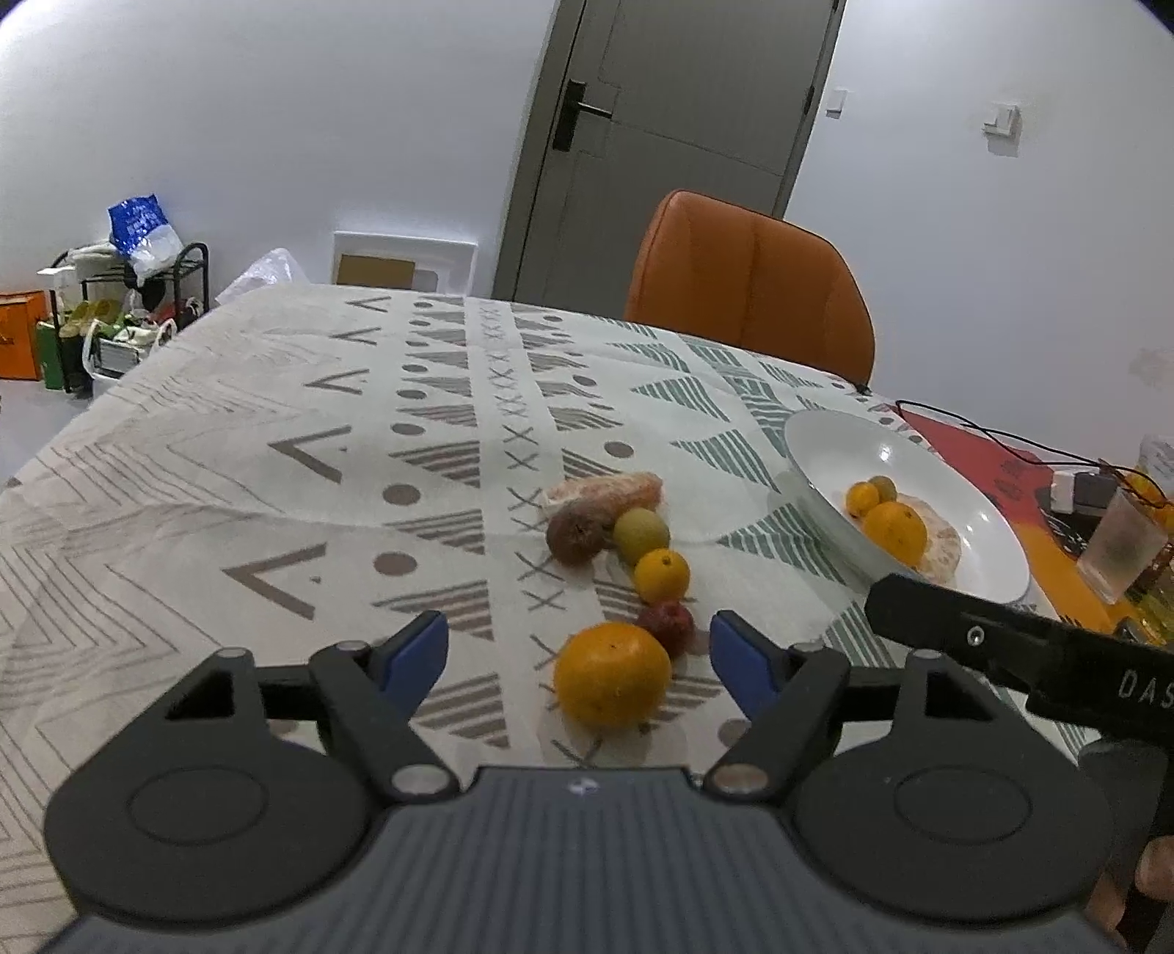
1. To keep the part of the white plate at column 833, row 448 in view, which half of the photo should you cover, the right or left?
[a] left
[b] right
[a] left
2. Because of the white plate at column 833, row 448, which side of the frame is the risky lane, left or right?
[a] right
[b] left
[a] right
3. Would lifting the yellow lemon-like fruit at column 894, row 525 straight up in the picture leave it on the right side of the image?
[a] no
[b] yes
[b] yes
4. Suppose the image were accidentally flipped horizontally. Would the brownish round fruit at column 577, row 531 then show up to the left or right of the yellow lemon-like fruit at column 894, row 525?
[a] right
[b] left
[a] right
